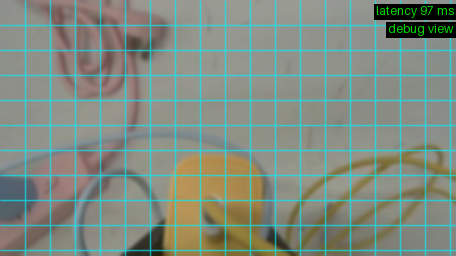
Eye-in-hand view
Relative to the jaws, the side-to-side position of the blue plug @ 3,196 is 17.8 centimeters to the left.
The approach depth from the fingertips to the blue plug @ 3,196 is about 10.6 centimeters.
